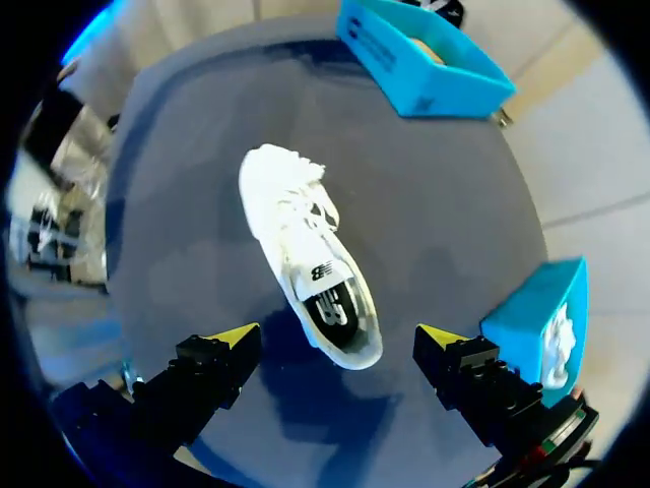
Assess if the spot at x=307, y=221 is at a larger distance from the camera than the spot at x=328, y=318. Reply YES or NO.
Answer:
NO
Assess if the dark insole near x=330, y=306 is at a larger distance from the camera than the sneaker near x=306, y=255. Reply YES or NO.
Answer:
YES
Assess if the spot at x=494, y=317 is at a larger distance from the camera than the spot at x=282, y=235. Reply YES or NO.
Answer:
YES
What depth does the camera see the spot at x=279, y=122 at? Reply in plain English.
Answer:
From where the picture was taken, the spot at x=279, y=122 is about 30.5cm away.
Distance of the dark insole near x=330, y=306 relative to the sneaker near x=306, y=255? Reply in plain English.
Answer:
The distance separating the sneaker near x=306, y=255 and the dark insole near x=330, y=306 is roughly 8.7cm.
